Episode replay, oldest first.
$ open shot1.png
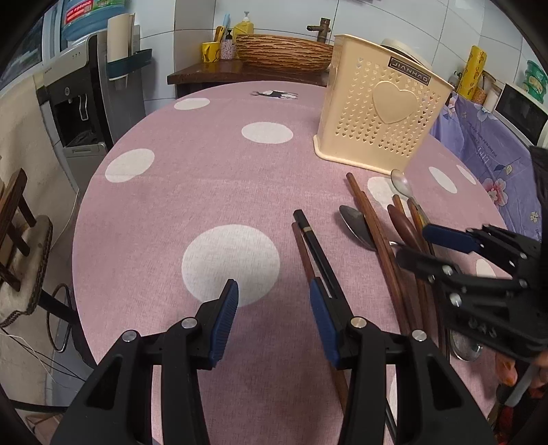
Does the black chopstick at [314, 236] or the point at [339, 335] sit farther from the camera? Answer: the black chopstick at [314, 236]
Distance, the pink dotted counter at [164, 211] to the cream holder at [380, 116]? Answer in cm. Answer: 23.8 centimetres
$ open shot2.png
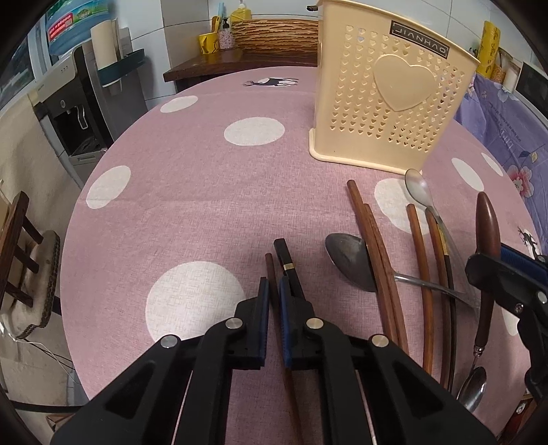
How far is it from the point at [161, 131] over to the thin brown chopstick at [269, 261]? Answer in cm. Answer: 24.1 centimetres
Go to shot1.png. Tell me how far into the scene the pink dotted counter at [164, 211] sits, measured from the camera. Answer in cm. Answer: 16.6 centimetres
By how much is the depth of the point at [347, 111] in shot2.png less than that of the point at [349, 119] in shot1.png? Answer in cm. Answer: 5.1 centimetres
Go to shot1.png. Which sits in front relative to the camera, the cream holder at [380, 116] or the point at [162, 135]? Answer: the cream holder at [380, 116]
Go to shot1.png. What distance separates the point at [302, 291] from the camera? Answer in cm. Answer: 13.9 centimetres
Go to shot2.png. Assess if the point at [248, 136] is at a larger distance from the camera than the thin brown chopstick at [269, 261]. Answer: yes
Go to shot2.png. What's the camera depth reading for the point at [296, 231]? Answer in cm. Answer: 15.1 centimetres
